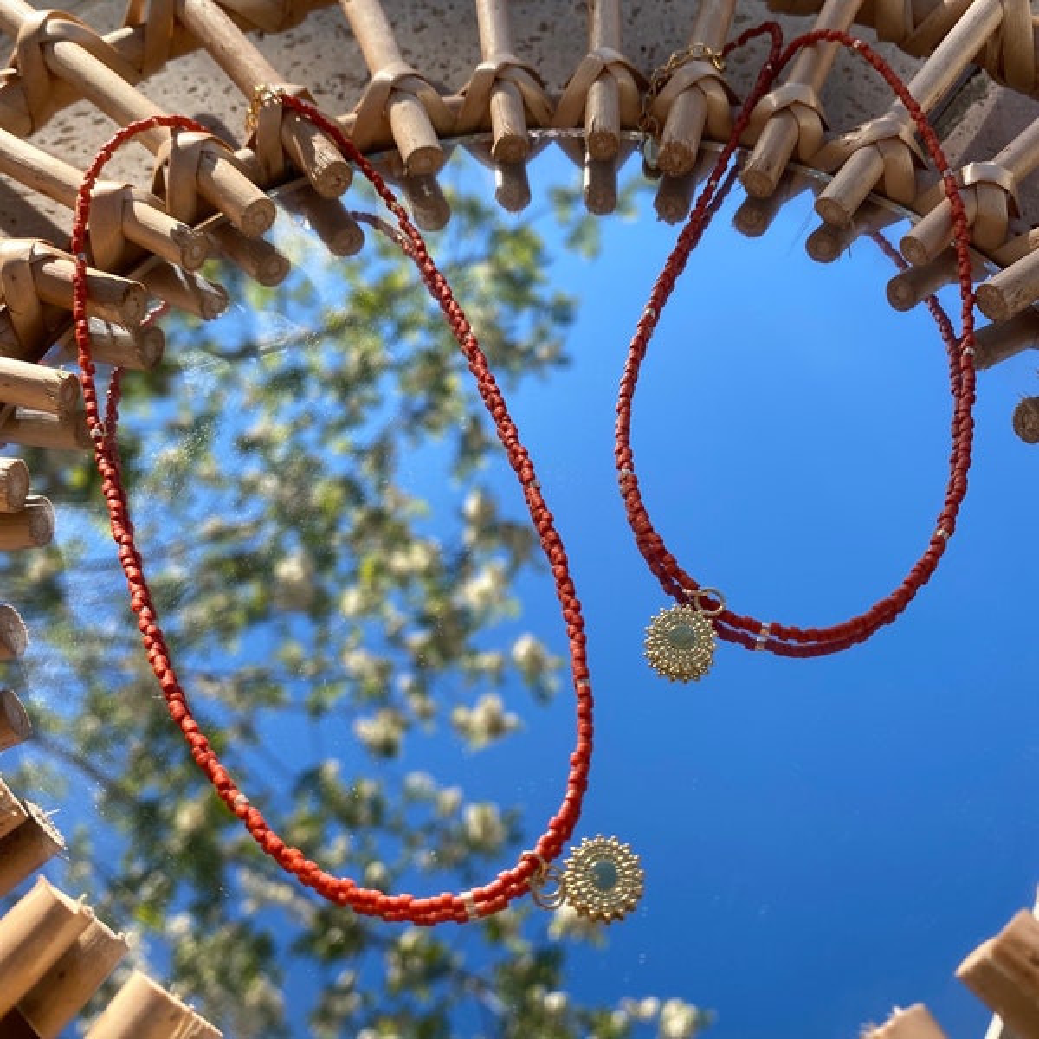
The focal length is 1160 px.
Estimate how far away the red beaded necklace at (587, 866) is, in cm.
21.7
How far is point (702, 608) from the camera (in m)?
0.236
